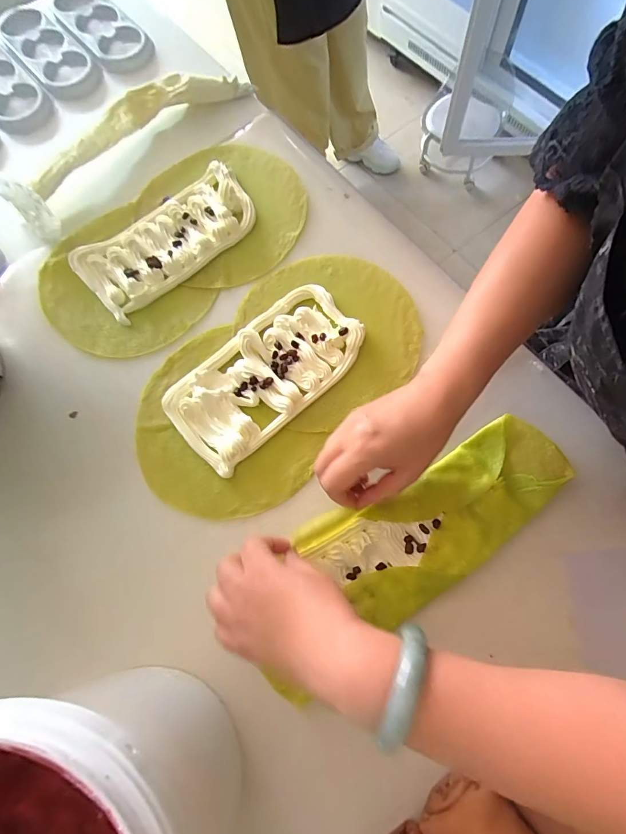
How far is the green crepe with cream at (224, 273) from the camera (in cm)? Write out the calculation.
Opposite edges: (57, 332), (296, 172)
Real size ≈ 33.8 cm
Size in the image = √((296 - 57)² + (332 - 172)²) = 288 px
Focal length ≈ 410 px
Depth = focal length × real size / size in the image = 410 × 33.8 / 288 = 48.1 cm
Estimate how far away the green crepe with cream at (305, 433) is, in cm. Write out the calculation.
Opposite edges: (157, 497), (385, 270)
Real size ≈ 34.0 cm
Size in the image = √((385 - 157)² + (497 - 270)²) = 322 px
Depth = focal length × real size / size in the image = 410 × 34.0 / 322 = 43.3 cm
